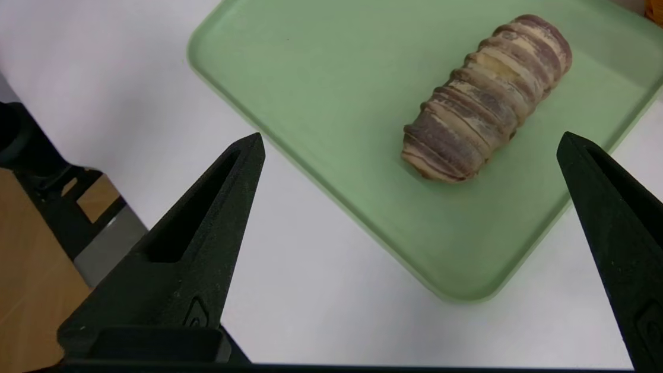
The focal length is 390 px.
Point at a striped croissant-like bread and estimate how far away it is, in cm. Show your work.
Location: (477, 109)
Edge pixels: (418, 171), (555, 28)
Size in pixels = √((555 - 418)² + (171 - 28)²) = 198 px
Physical size ≈ 14.6 cm
Distance = focal length × physical size / size in pixels = 390 × 14.6 / 198 = 28.8 cm
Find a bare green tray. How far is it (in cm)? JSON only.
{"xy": [342, 30], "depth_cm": 37.0}
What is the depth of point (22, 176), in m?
0.544
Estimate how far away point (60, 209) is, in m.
0.529
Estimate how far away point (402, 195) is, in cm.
31.6
